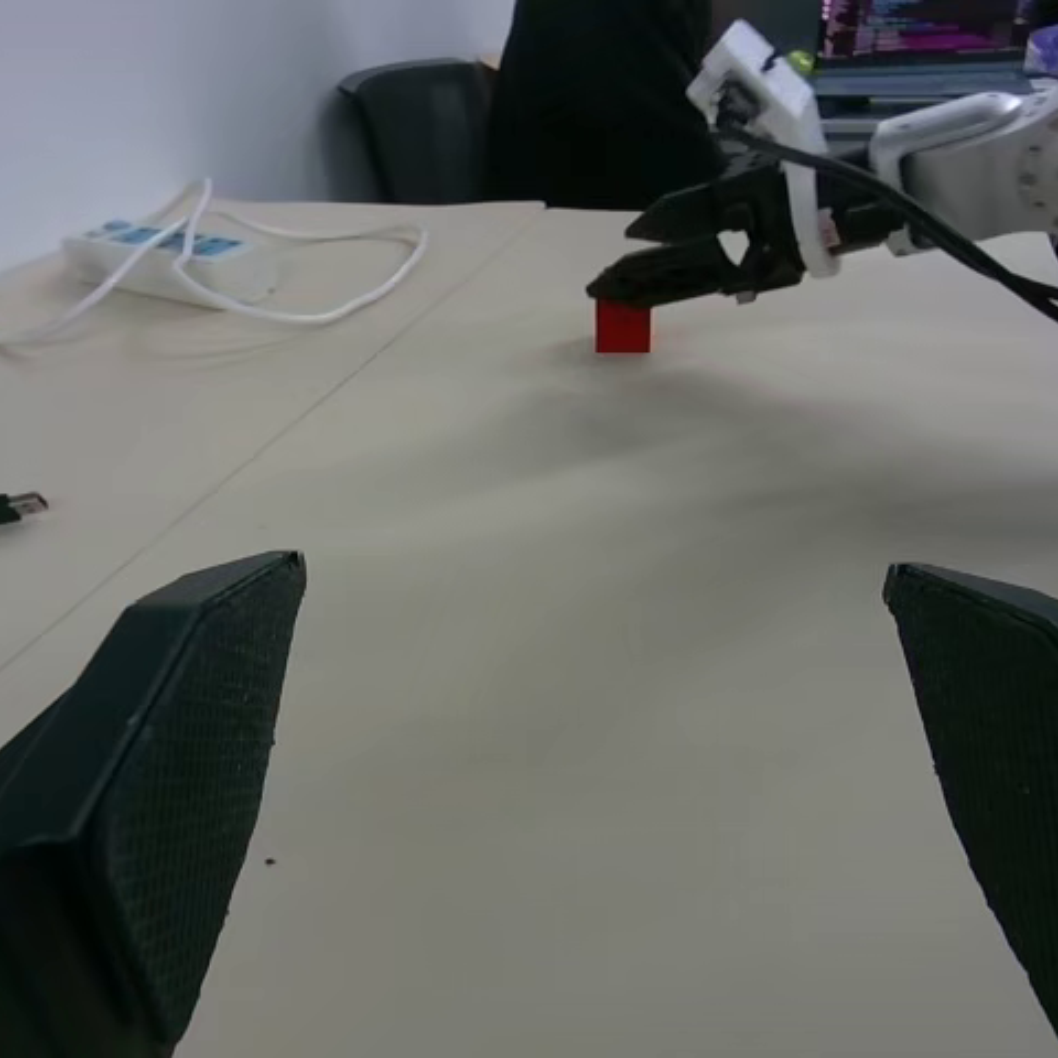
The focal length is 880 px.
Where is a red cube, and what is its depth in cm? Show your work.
Location: (622, 329)
Endpoints: (596, 327), (651, 327)
Size in pixels = 651 - 596 = 55 px
True size ~ 3.2 cm
Depth = focal length * true size / size in pixels = 880 * 3.2 / 55 = 51.2 cm
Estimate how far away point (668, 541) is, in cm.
34.5
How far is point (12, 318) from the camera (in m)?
0.64
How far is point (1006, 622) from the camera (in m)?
0.08
